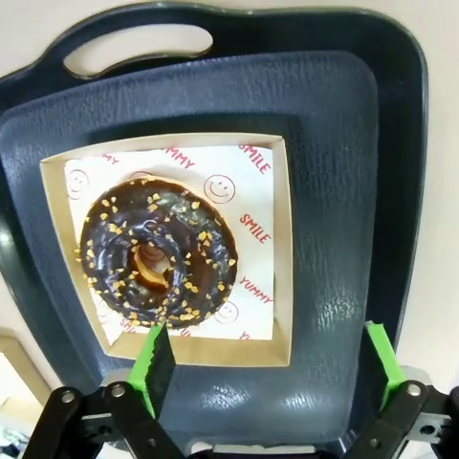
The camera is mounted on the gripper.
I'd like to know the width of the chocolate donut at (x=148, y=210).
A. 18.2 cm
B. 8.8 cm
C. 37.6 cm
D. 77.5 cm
B
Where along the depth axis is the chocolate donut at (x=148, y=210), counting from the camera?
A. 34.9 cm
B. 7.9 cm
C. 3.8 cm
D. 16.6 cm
D
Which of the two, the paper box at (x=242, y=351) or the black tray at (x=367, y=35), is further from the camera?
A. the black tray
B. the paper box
B
